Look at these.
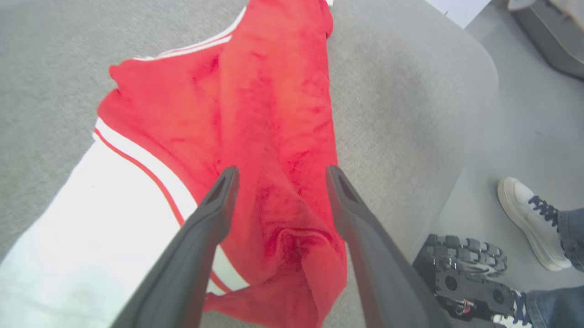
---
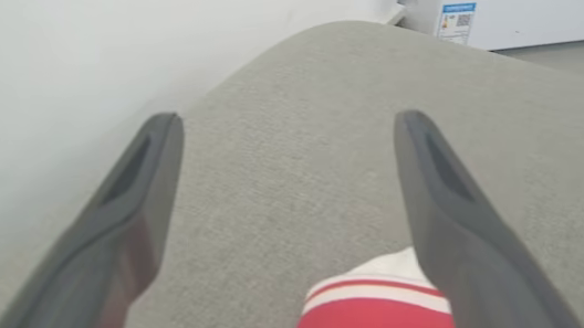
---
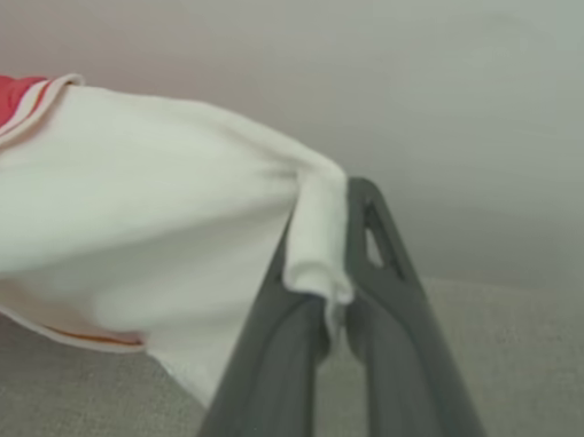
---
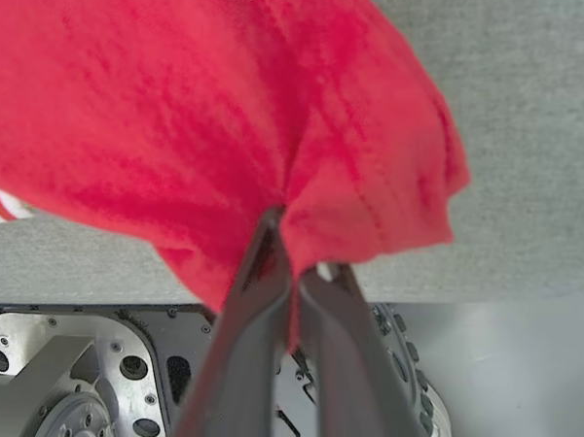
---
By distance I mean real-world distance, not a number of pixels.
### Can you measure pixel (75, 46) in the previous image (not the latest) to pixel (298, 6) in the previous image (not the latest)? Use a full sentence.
The distance from pixel (75, 46) in the previous image (not the latest) to pixel (298, 6) in the previous image (not the latest) is 15.8 cm.

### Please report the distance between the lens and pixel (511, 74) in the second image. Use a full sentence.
The depth of pixel (511, 74) in the second image is 44.4 cm.

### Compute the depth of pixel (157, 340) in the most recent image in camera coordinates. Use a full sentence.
Relative to the camera, pixel (157, 340) in the most recent image sits at a depth of 40.4 cm.

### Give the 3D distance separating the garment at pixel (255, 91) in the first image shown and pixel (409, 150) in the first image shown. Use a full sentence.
Pixel (409, 150) in the first image shown lies at a distance from the garment at pixel (255, 91) in the first image shown of about 16.4 cm.

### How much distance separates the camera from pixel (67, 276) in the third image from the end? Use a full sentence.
Pixel (67, 276) in the third image from the end sits 7.3 cm from the camera.

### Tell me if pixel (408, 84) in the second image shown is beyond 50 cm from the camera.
no

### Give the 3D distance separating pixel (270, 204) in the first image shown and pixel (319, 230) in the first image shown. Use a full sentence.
Taking depth into account, pixel (270, 204) in the first image shown and pixel (319, 230) in the first image shown are 3.8 cm apart.

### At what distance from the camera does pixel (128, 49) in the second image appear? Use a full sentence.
The camera sees pixel (128, 49) in the second image at a depth of 55.1 cm.

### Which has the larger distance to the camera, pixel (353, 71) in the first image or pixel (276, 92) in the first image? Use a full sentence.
Of pixel (353, 71) in the first image and pixel (276, 92) in the first image, the more distant from the viewpoint is pixel (353, 71) in the first image.

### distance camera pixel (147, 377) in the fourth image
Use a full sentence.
In camera coordinates, pixel (147, 377) in the fourth image has a depth of 41.7 cm.

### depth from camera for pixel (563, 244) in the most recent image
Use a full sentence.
Relative to the camera, pixel (563, 244) in the most recent image sits at a depth of 14.1 cm.

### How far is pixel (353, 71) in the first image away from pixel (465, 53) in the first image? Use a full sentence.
Taking depth into account, pixel (353, 71) in the first image and pixel (465, 53) in the first image are 20.9 cm apart.

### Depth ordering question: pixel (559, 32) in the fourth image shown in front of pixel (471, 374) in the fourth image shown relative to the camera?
yes

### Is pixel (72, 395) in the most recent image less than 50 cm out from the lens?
yes

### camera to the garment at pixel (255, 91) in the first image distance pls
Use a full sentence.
The garment at pixel (255, 91) in the first image is at a depth of 18.1 cm.

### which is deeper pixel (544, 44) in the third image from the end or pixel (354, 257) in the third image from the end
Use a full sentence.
Between pixel (544, 44) in the third image from the end and pixel (354, 257) in the third image from the end, the more distant from the lens is pixel (544, 44) in the third image from the end.

